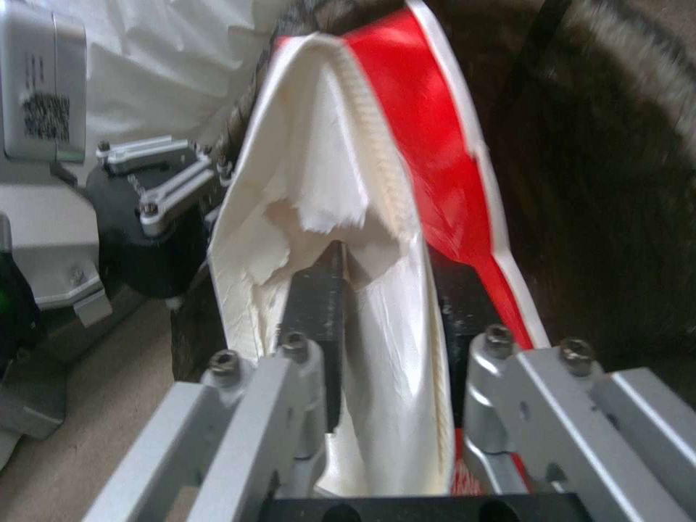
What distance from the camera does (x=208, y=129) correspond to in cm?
65.7
